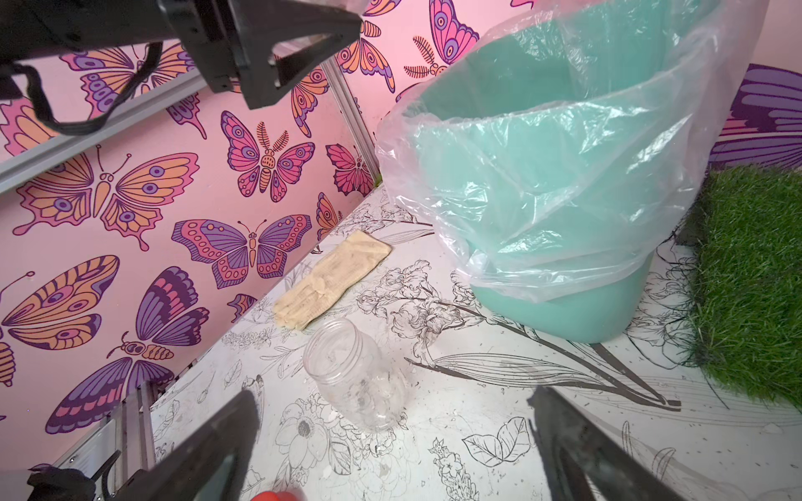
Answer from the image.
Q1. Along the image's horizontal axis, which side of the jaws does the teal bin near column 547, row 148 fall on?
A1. right

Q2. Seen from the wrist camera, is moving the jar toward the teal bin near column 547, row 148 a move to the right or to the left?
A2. right

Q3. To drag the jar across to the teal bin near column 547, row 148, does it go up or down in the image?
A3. up

